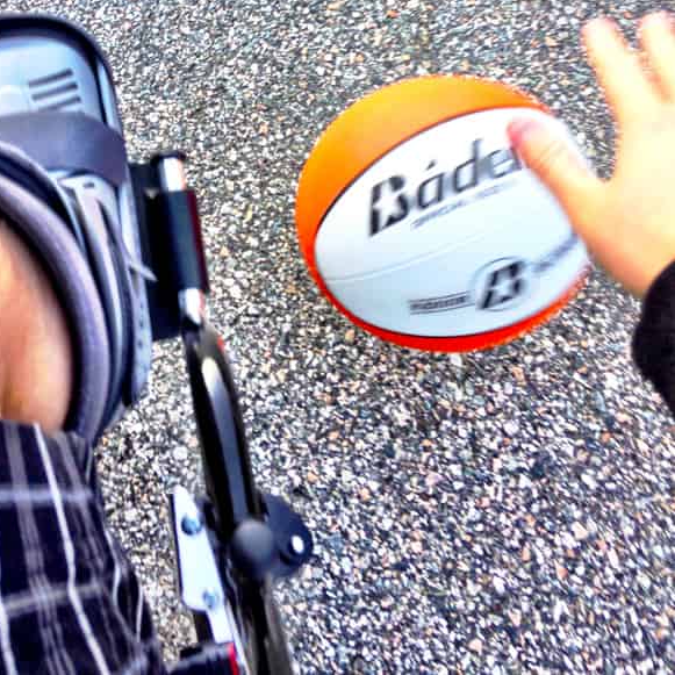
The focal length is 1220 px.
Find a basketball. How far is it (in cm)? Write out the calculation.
Position in the image: (436, 217)
Opposite edges: (340, 115), (538, 324)
Apparent size = √((538 − 340)² + (324 − 115)²) = 288 px
True size ≈ 23.5 cm
Depth = focal length × true size / apparent size = 1220 × 23.5 / 288 = 99.5 cm
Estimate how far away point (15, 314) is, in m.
0.797
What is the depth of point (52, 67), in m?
1.059
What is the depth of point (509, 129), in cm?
95.6
